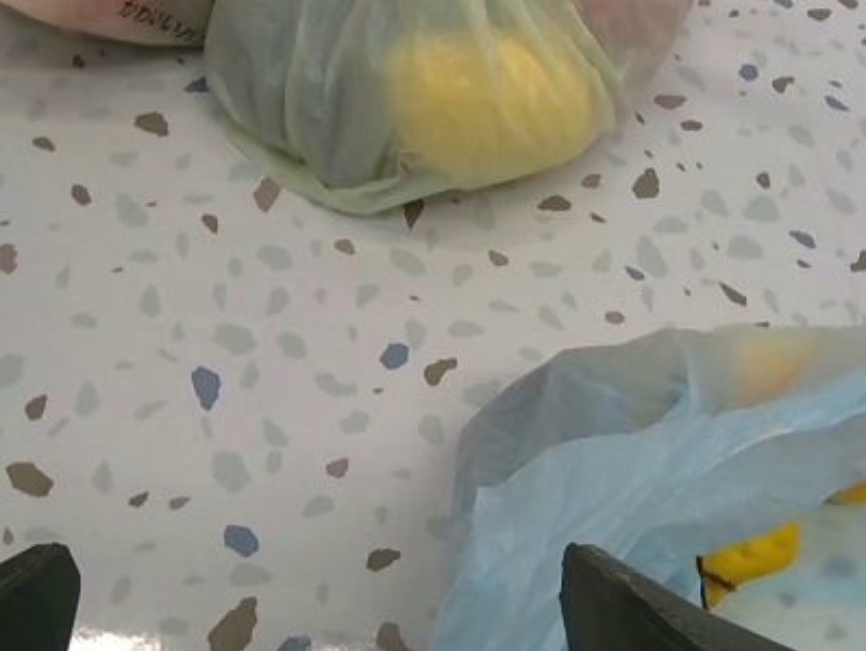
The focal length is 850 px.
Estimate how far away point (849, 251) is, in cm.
46.7
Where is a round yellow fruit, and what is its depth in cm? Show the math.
Position in the image: (490, 107)
Edge pixels: (497, 35), (497, 181)
Size in pixels = 181 - 35 = 146 px
Physical size ≈ 6.4 cm
Depth = focal length · physical size / size in pixels = 850 · 6.4 / 146 = 37.3 cm
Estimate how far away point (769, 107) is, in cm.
50.9
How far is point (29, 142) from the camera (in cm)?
42.7
